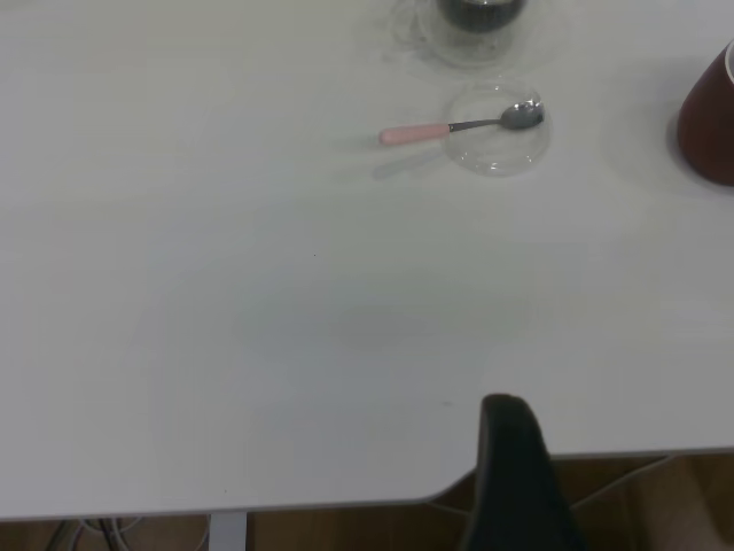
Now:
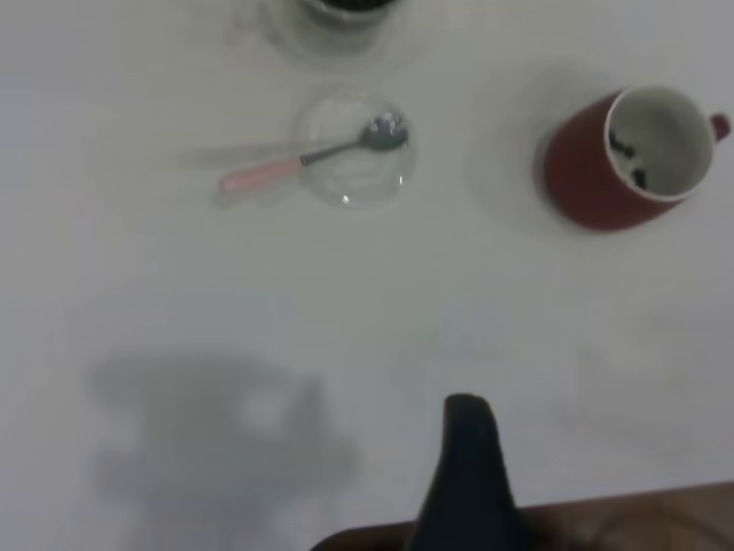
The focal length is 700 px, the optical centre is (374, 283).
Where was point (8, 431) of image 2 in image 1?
[196, 347]
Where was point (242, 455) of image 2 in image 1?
[398, 379]
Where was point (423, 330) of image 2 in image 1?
[571, 275]
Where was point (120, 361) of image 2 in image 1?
[293, 294]
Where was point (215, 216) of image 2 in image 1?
[374, 183]
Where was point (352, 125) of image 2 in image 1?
[493, 112]
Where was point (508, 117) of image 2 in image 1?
[638, 101]
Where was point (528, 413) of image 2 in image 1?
[692, 356]
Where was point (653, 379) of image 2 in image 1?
out of view
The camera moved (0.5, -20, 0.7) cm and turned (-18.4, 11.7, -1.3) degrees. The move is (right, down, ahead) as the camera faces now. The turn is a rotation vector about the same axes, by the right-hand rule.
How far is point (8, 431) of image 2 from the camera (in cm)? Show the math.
Same point in image 1: (196, 347)
Lens distortion: small
Corrected for the turn = (196, 347) rotated by (18.4, -11.7, 1.3) degrees = (26, 108)
Parallax in y = 108 - 431 = -323 px
Pixels from centre = 108 - 283 = -175 px
Depth = (focal length × move down - pixels from centre × move ahead) / parallax = (700 × (-20) - (-175) × 0.7) / (-323) = (-14000 - (-122.5)) / (-323) = -13877.5 / (-323) = 43.0 cm
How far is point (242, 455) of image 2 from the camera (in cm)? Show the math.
Same point in image 1: (398, 379)
Lens distortion: small
Corrected for the turn = (398, 379) rotated by (18.4, -11.7, 1.3) degrees = (253, 150)
Parallax in y = 150 - 455 = -305 px
Pixels from centre = 150 - 283 = -133 px
Depth = (focal length × move down - pixels from centre × move ahead) / parallax = (700 × (-20) - (-133) × 0.7) / (-305) = (-14000 - (-93.1)) / (-305) = -13906.9 / (-305) = 45.6 cm
